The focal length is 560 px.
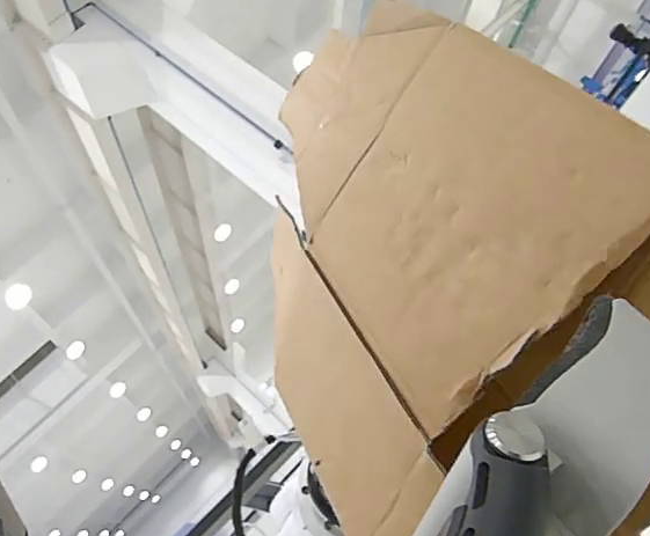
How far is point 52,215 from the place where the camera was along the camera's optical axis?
3508 mm

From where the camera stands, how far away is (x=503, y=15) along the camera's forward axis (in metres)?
5.454

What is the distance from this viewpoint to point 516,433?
8.8cm

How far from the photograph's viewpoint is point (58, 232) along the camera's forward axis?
3627mm

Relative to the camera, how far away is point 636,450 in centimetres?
9.1

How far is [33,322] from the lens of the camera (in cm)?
384.2

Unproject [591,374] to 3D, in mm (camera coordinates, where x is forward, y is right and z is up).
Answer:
(97, 42, -18)

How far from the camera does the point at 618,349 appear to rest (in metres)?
0.101

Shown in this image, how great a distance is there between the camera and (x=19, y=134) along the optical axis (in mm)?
2956

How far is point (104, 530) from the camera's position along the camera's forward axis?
215.73 inches
